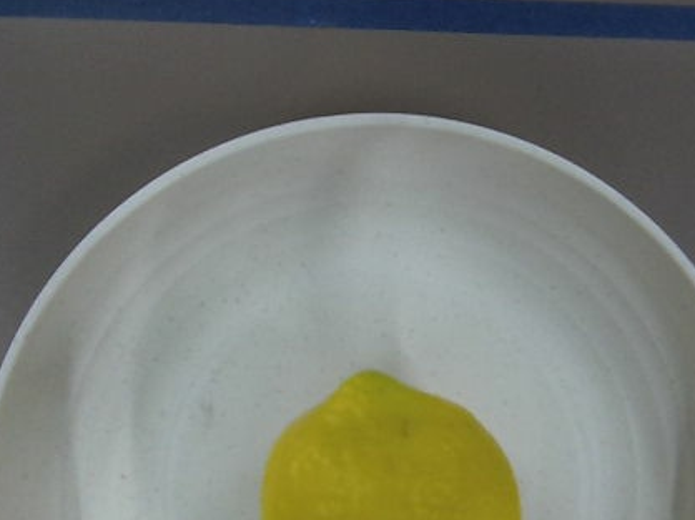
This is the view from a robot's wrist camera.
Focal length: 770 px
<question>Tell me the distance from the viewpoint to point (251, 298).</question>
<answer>Its depth is about 21.1 centimetres.</answer>
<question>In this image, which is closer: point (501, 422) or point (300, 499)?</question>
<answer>Point (300, 499) is nearer.</answer>
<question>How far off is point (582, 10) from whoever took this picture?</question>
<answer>21.4 centimetres from the camera.</answer>
